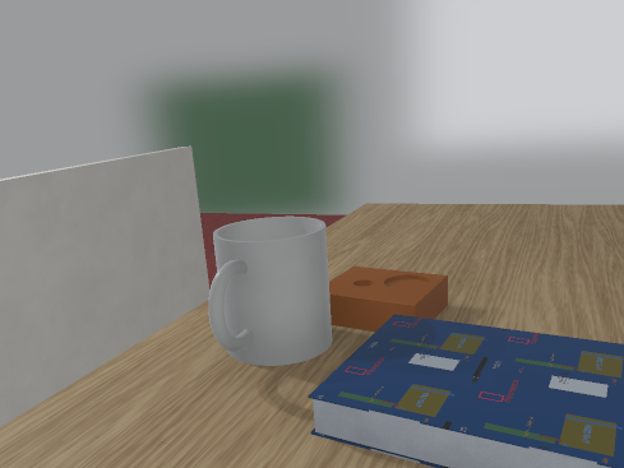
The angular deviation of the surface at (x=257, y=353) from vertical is 0°.
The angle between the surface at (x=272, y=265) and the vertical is 0°.
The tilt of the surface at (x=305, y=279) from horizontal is 90°.
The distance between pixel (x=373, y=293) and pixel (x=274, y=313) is 95 mm.
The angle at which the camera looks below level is 13°.
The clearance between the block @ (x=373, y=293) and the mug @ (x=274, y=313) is 5 mm.
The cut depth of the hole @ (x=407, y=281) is 3 mm.
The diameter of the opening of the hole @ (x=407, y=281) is 37 mm.
